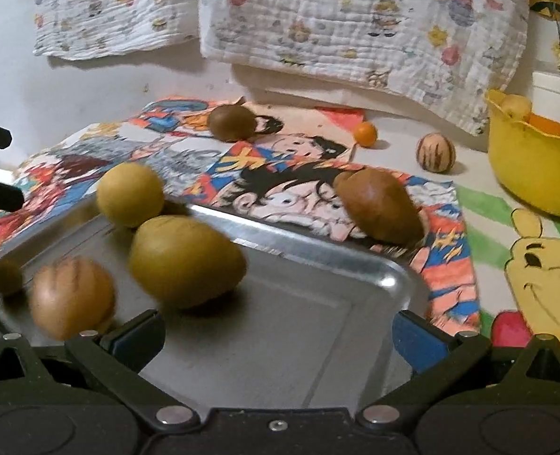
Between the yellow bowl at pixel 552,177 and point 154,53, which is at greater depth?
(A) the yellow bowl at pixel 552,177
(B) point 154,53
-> (B) point 154,53
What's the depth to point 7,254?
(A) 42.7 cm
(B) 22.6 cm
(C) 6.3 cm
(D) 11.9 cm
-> (B) 22.6 cm
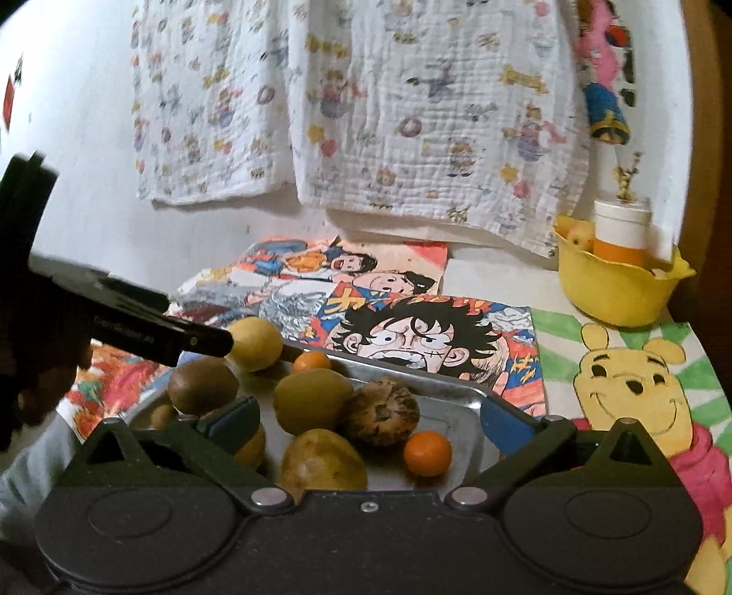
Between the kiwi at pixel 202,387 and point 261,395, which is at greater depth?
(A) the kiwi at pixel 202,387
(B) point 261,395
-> (B) point 261,395
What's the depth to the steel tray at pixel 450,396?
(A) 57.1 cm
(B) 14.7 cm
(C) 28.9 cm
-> (C) 28.9 cm
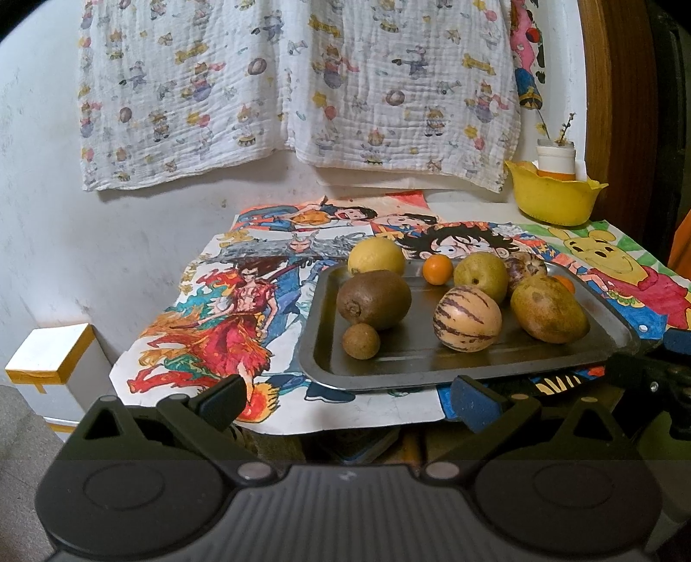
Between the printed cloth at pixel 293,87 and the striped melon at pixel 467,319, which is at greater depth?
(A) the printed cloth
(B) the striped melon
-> (A) the printed cloth
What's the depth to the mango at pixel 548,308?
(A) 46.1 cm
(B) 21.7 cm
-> (B) 21.7 cm
